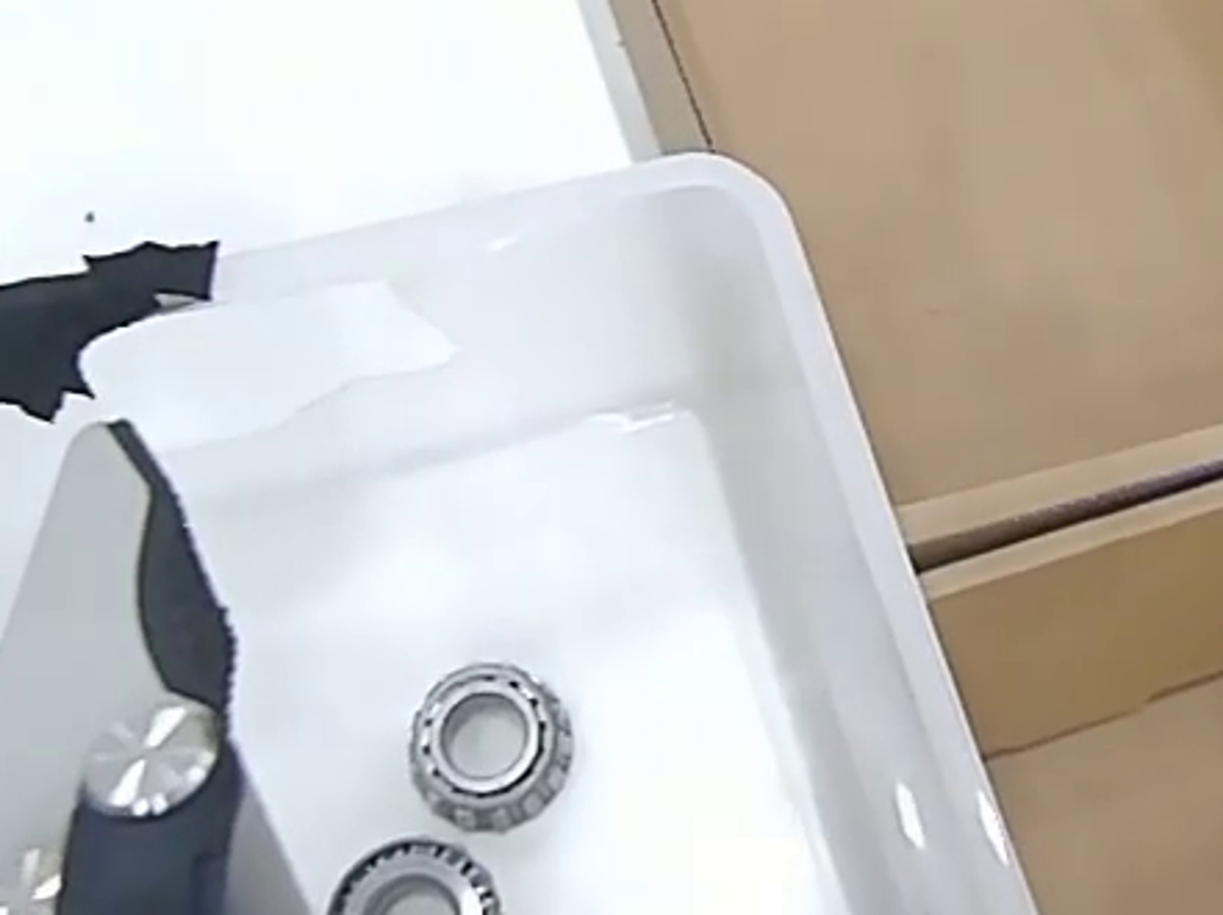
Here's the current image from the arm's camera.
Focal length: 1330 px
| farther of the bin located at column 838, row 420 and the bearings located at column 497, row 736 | The bearings |
